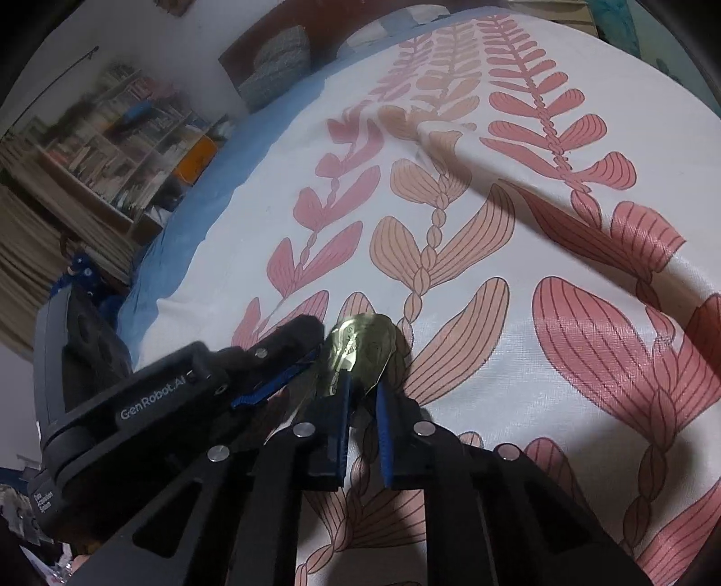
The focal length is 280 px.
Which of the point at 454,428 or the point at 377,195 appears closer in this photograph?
the point at 454,428

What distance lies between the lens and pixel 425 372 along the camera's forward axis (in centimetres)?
12.1

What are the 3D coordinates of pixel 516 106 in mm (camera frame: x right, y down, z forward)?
(152, -198, 185)

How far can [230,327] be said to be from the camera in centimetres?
24.1

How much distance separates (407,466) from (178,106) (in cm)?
267.2

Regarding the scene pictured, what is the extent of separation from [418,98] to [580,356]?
0.372m

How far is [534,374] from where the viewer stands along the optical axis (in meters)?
0.090

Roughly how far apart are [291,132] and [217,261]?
1.237ft

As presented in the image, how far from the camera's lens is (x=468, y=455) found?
71mm

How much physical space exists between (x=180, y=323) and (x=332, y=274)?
255 mm

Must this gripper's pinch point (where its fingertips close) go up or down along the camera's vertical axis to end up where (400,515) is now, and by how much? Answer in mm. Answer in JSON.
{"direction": "down", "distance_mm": 50}

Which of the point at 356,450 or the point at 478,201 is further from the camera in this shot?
the point at 478,201

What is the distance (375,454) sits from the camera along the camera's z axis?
0.372 ft

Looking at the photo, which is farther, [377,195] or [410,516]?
[377,195]

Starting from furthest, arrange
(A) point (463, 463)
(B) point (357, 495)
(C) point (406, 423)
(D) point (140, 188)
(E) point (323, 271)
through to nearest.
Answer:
1. (D) point (140, 188)
2. (E) point (323, 271)
3. (B) point (357, 495)
4. (C) point (406, 423)
5. (A) point (463, 463)

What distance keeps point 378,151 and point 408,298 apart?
0.609 feet

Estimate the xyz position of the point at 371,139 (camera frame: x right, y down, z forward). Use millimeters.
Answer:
(12, -186, 265)

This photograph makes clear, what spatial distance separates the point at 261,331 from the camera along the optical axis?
0.209 m

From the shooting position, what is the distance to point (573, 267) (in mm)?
98

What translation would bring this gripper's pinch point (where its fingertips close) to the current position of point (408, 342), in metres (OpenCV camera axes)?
(0.023, -0.019, 0.008)

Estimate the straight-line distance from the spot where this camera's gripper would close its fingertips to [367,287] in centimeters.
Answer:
6.9

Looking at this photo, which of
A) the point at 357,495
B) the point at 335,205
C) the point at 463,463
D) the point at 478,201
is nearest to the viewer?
the point at 463,463

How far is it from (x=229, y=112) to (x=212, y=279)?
7.179 feet

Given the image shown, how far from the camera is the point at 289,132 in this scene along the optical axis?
0.537m

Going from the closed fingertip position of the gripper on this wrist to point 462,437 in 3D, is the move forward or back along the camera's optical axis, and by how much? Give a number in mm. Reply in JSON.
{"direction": "back", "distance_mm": 35}

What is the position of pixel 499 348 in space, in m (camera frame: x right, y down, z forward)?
(0.058, 0.017, 0.105)

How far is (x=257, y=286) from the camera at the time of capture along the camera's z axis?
0.253 meters
